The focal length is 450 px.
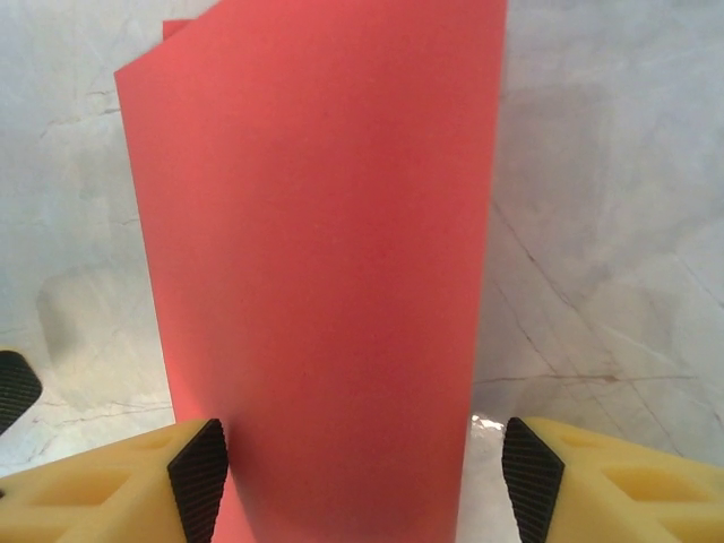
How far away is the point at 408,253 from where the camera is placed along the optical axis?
0.285 ft

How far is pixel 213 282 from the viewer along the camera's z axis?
4.05 inches

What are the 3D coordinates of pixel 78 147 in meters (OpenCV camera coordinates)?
(-0.072, -0.033, 0.114)

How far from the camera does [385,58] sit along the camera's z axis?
7.9 centimetres

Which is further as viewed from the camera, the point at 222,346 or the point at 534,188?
the point at 222,346

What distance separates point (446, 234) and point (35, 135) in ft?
0.37

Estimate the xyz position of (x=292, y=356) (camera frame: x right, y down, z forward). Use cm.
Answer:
(-1.4, 1.8, 9.8)

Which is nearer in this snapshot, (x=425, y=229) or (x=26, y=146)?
(x=425, y=229)

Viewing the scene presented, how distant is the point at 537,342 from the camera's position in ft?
0.29

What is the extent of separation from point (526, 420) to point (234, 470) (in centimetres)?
7.0

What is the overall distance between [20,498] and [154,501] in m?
0.02

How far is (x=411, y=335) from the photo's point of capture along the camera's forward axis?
0.09 meters

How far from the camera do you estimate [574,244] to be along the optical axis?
0.08m

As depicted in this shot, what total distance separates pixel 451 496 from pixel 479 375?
31mm

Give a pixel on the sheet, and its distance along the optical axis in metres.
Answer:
(317,249), 0.091 metres

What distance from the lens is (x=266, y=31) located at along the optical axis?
8.5cm

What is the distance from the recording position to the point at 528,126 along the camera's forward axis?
81 mm
